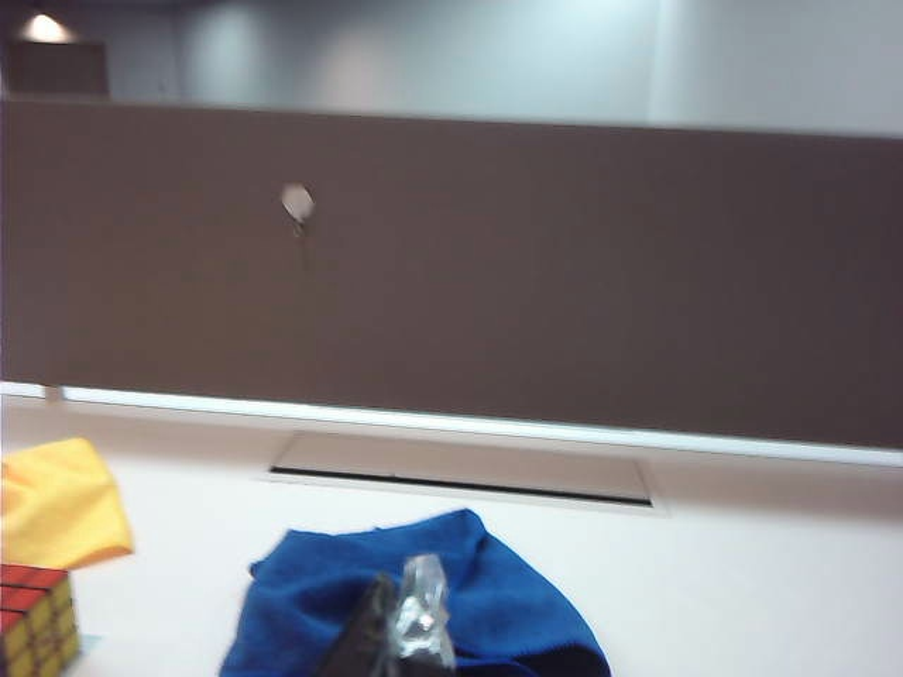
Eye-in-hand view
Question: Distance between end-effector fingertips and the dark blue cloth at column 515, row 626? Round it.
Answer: Approximately 14 inches.

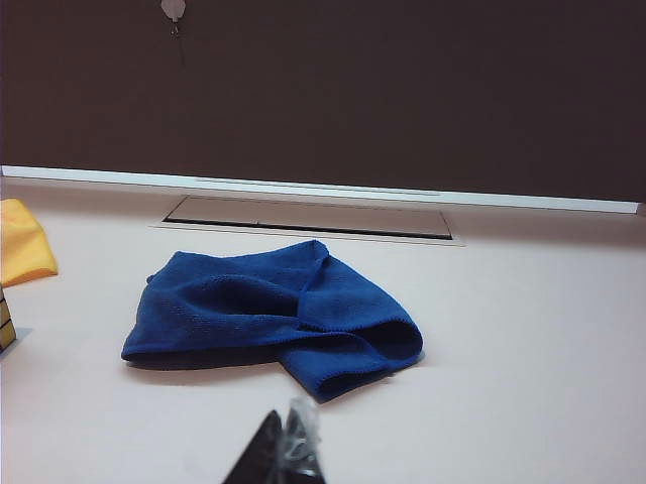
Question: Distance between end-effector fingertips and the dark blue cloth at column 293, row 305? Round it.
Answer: Approximately 11 inches.

